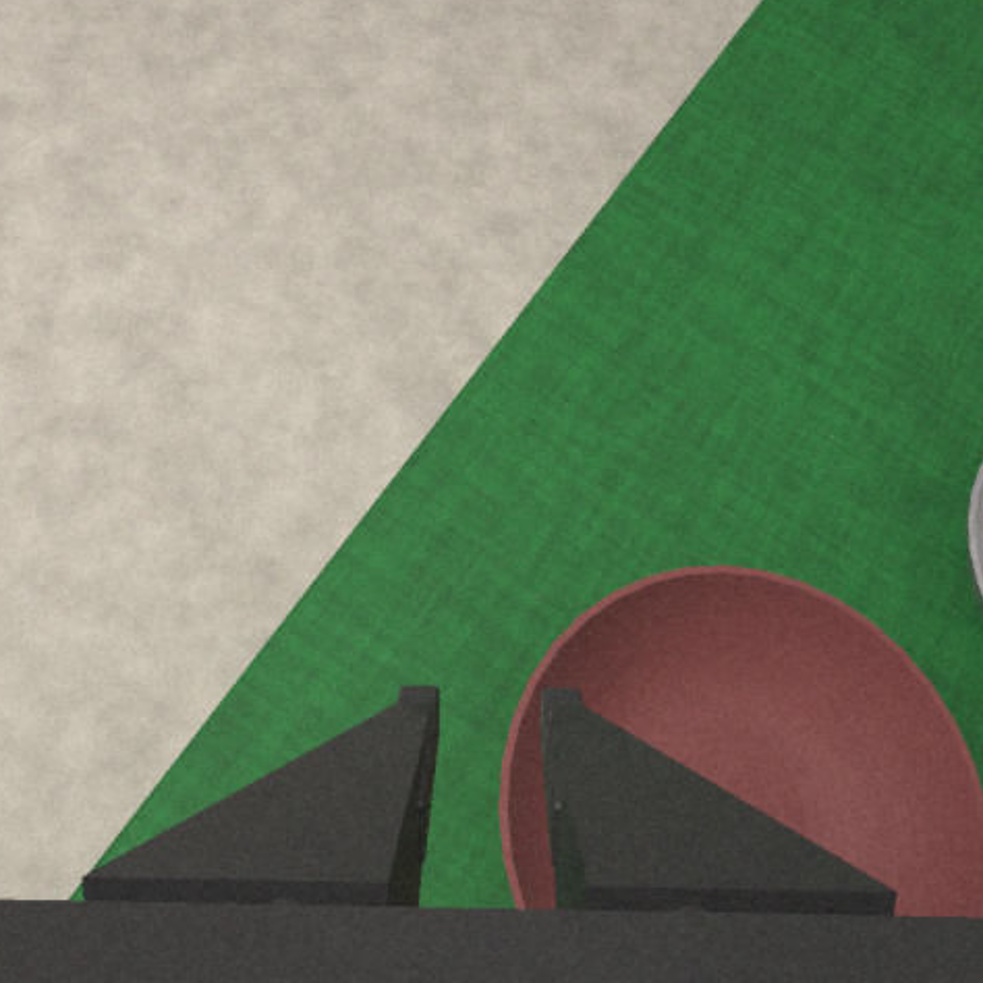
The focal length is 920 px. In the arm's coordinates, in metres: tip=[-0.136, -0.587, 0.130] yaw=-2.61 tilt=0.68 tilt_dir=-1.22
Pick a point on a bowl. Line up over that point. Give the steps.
Bowl: at (768, 728)
Going straight down, the gripper lands at: (405, 806)
Gap right in the picture ≈ 0.146 m
Gap up in the picture ≈ 0.033 m
Picture right, in the arm's axes = (cos(yaw), sin(yaw)) = (cos(-2.61), sin(-2.61)) = (-0.862, -0.507)
Picture up, in the arm's axes = (-sin(yaw), cos(yaw)) = (0.507, -0.862)
Move = gap right × picture right + gap up × picture up = 0.146 × (-0.862, -0.507) + 0.033 × (0.507, -0.862) = (-0.109, -0.102) m
Target = tip + move = (-0.136, -0.587) + (-0.109, -0.102) = (-0.245, -0.689) m
Length of the move = √((-0.109)² + (-0.102)²) = 0.149 m
Lined up before the move (within 0.02 m)? 0.149 ≥ 0.02, so no
